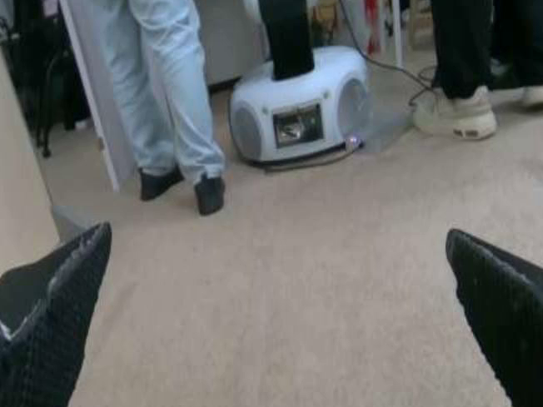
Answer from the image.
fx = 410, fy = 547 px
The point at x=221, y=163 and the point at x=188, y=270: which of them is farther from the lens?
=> The point at x=221, y=163
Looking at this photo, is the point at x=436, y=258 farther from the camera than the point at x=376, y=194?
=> No
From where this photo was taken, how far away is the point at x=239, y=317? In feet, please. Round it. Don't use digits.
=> Three feet
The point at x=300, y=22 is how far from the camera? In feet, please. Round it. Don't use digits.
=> Five feet
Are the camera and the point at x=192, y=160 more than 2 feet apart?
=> Yes
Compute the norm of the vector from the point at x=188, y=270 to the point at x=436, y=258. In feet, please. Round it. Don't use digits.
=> Two feet
